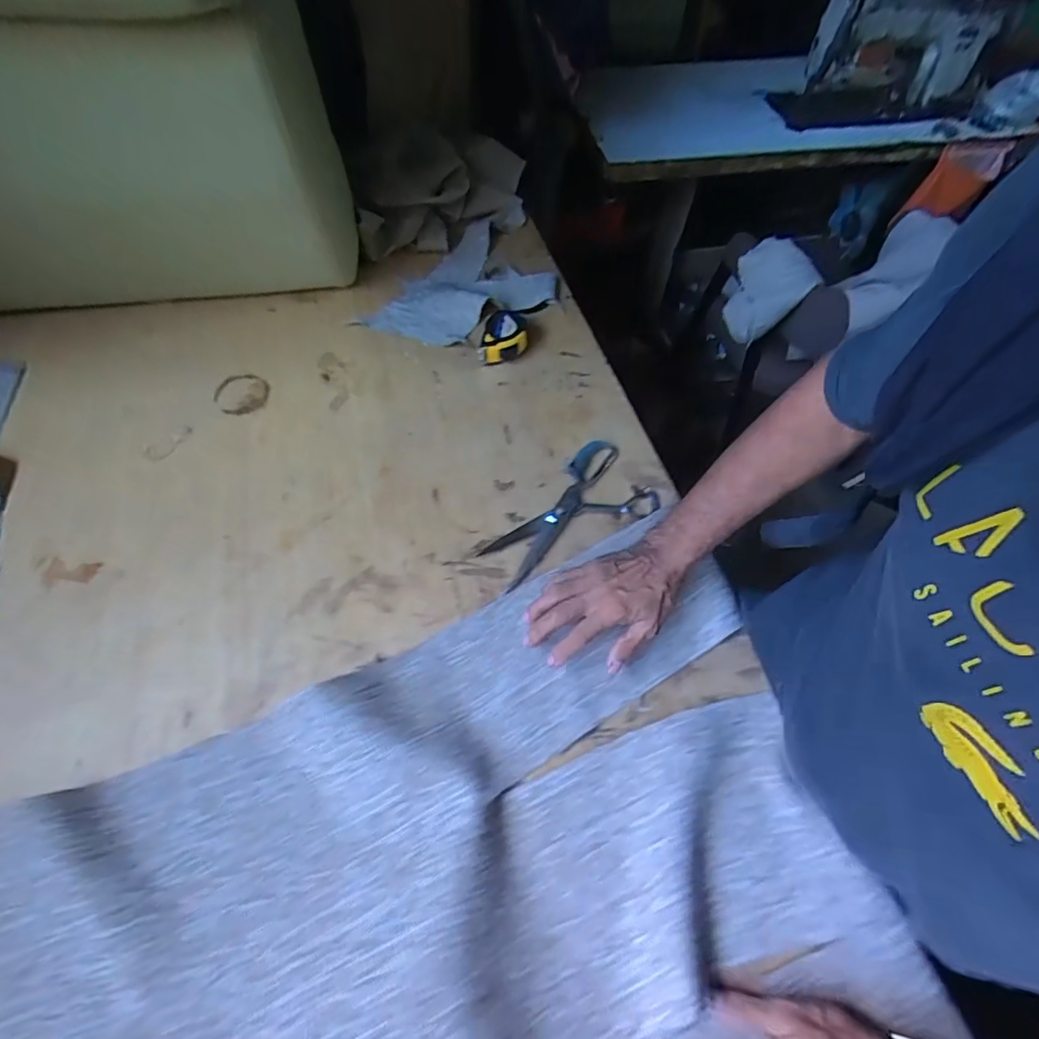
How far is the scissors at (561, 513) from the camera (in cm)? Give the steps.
Edges: (474, 558), (605, 441)
True size parallel to the image plane ≈ 22.1 cm
Size in the image = √((605 − 474)² + (558 − 441)²) = 176 px
Focal length ≈ 510 px
Depth = focal length × true size ÷ size in the image = 510 × 22.1 ÷ 176 = 64.0 cm
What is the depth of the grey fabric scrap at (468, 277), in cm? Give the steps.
Edges: (370, 328), (490, 220)
True size parallel to the image plane ≈ 26.2 cm
Size in the image = √((490 − 370)² + (328 − 220)²) = 161 px
Depth = focal length × true size ÷ size in the image = 510 × 26.2 ÷ 161 = 83.0 cm
